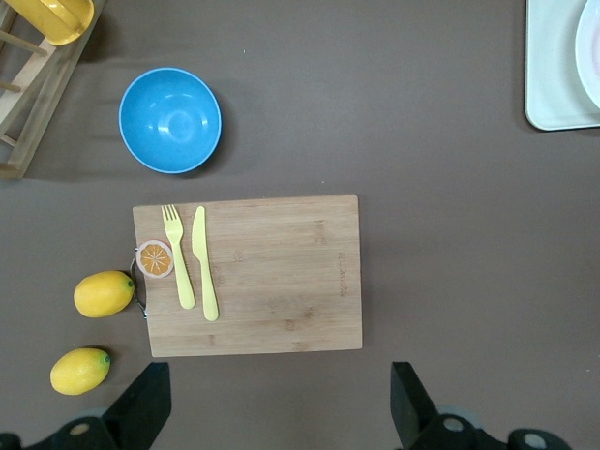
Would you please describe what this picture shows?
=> A robot gripper's two black fingers reach in over a grey surface set with kitchen items, including a wooden board with yellow cutlery and a citrus slice, a blue bowl, two lemons, a yellow mug on a wooden rack and a pale tray with a dish.
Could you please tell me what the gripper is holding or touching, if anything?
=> Nothing; it's empty.
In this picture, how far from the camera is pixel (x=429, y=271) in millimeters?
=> roughly 567 mm
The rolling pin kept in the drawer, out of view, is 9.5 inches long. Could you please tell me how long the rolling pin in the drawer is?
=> 9.5 inches
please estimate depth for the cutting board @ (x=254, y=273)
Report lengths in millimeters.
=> roughly 561 mm
